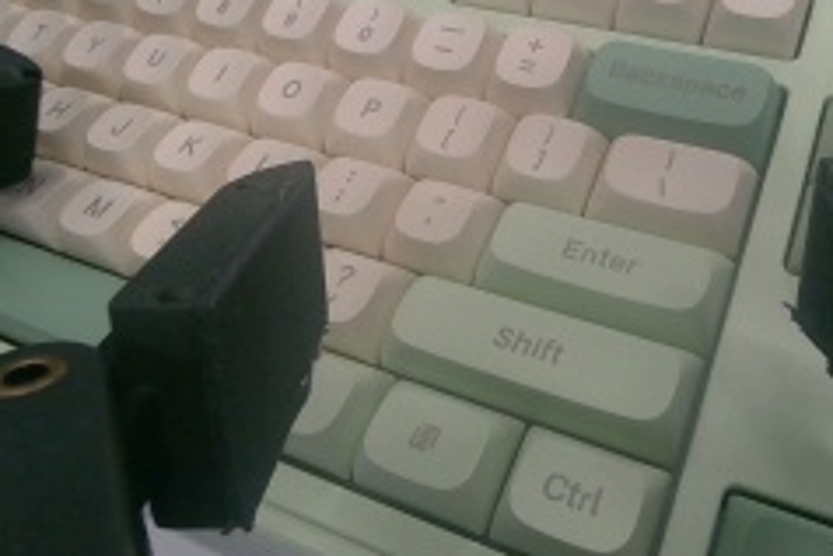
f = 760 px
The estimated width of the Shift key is 0.7 in.
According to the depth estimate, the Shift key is 4.7 in from the camera.
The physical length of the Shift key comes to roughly 1.9 in.
